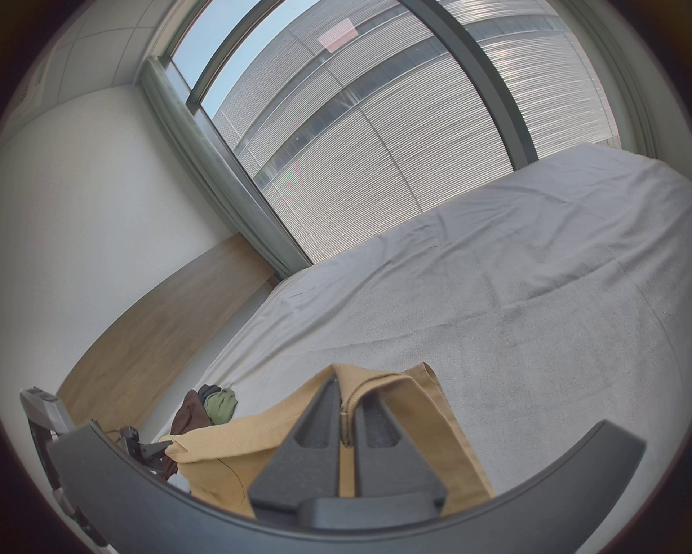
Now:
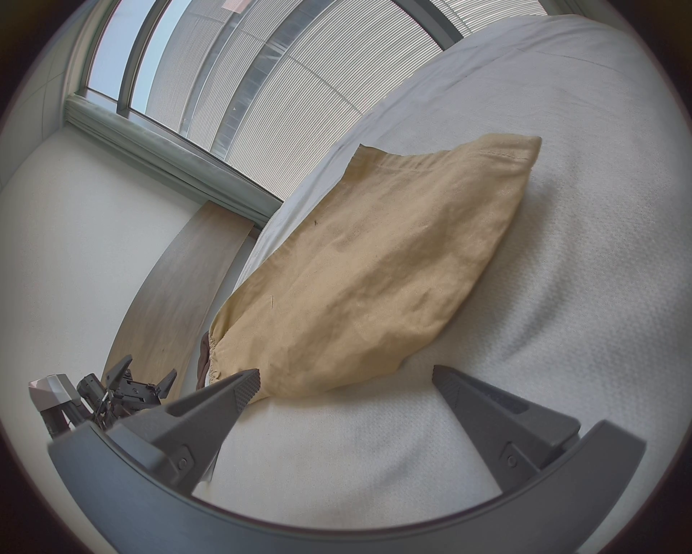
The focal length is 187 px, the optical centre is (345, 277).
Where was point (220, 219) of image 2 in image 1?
[243, 255]
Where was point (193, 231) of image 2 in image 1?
[213, 258]
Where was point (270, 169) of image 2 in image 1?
[308, 227]
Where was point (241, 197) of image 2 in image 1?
[271, 244]
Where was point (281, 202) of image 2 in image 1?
[307, 264]
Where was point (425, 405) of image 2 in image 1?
out of view
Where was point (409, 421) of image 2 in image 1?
out of view
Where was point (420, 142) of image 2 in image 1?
[483, 406]
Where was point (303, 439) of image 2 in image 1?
out of view
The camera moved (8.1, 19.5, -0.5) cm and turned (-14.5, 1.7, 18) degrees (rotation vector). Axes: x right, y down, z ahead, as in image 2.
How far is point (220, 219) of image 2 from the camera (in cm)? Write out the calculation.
Same point in image 1: (243, 255)
Lens distortion: too large to triangulate
Depth ≈ 110.0 cm
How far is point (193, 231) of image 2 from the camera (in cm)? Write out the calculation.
Same point in image 1: (213, 258)
Lens distortion: too large to triangulate
Depth ≈ 94.4 cm
